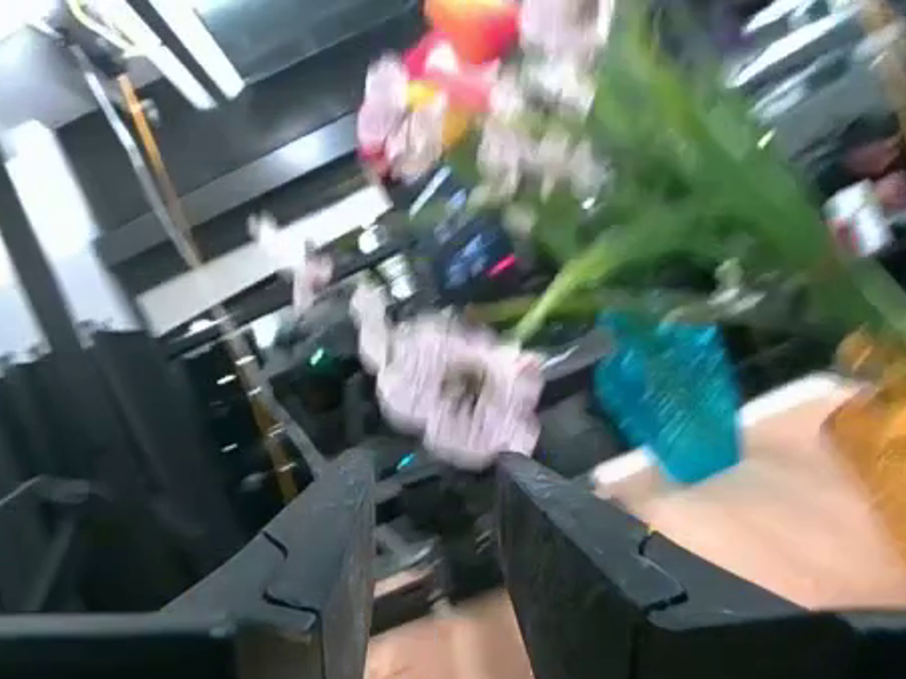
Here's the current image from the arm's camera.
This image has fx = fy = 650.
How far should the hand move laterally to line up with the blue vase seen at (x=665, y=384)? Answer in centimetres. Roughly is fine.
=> About 18 cm to the right.
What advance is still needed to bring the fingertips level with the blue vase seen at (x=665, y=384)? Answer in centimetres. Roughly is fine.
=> Roughly 31 cm ahead of the tips.
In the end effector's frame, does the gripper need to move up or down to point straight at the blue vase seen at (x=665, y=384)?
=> It's down.
